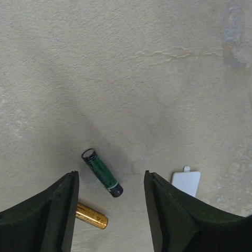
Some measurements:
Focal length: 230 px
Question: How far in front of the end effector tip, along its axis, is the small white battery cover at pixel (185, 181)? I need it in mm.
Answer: 13

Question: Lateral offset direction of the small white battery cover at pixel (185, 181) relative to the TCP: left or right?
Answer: right

